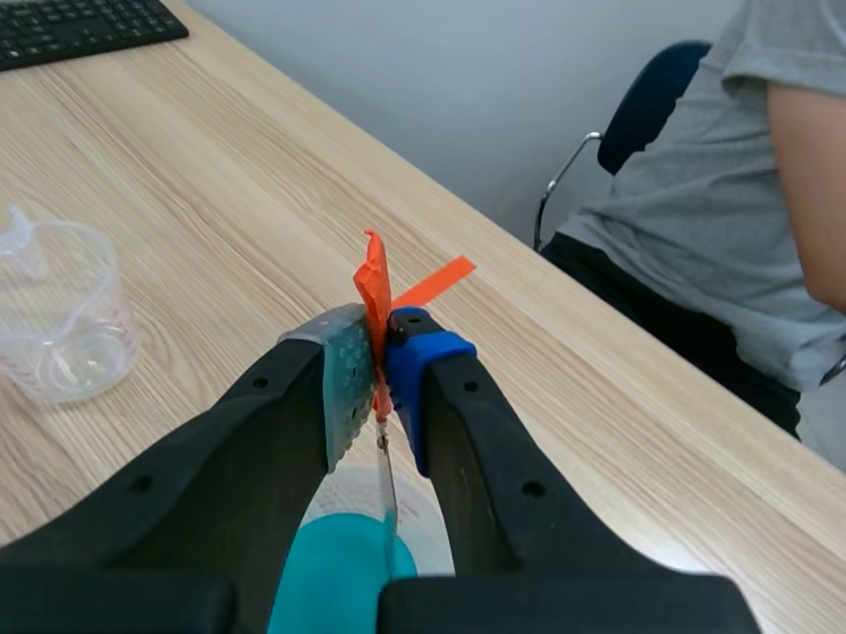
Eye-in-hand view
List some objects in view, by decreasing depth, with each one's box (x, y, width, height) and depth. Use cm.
dark blue chair: [534, 42, 177, 209], 77.2 cm
clear cup with teal liquid: [268, 465, 185, 169], 27.5 cm
clear plastic measuring cup: [0, 207, 139, 196], 27.2 cm

